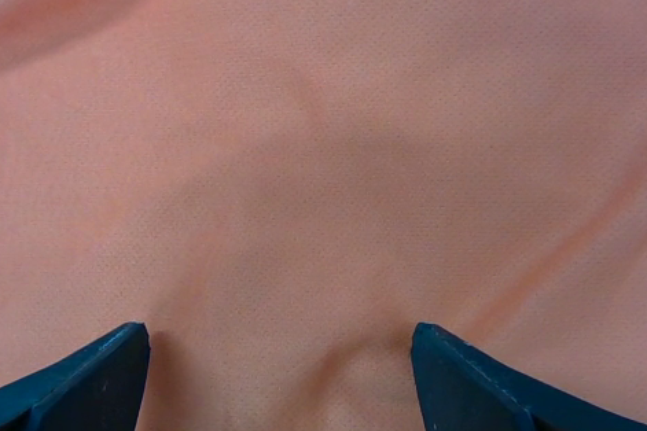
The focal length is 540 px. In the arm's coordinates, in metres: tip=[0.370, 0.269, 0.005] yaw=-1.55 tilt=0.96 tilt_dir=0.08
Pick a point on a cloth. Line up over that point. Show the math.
Cloth: pixel (276, 150)
Going straight down, the gripper lands at: (279, 336)
Offset right in the picture ≈ -0.001 m
Offset up in the picture ≈ 0.055 m
Picture right, in the arm's axes = (cos(yaw), sin(yaw)) = (cos(-1.55), sin(-1.55)) = (0.021, -1.000)
Picture up, in the arm's axes = (-sin(yaw), cos(yaw)) = (1.000, 0.021)
Move = offset right × picture right + offset up × picture up = -0.001 × (0.021, -1.000) + 0.055 × (1.000, 0.021) = (0.055, 0.002) m
Goal = tip + move = (0.370, 0.269) + (0.055, 0.002) = (0.425, 0.271) m
Length of the move = √(0.055² + 0.002²) = 0.055 m
Lined up before the move (within 0.02 m)? 0.055 ≥ 0.02, so no
